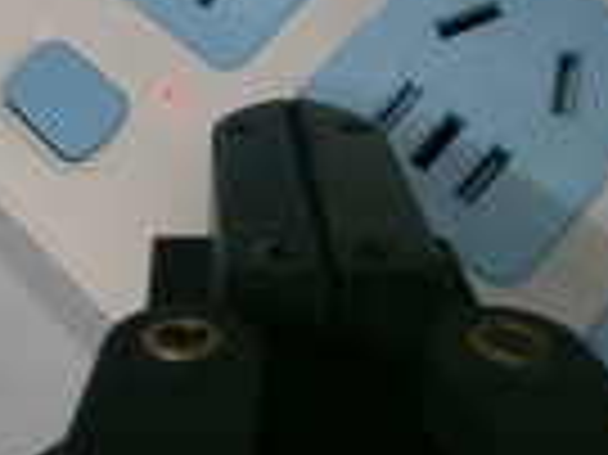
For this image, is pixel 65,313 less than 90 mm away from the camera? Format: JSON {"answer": false}
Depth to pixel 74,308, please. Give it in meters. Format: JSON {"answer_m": 0.147}
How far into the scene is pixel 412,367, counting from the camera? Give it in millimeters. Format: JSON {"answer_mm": 78}
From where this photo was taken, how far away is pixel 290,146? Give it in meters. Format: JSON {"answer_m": 0.090}
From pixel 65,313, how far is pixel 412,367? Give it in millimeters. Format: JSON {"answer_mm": 82}
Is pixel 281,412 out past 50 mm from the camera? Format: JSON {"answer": true}
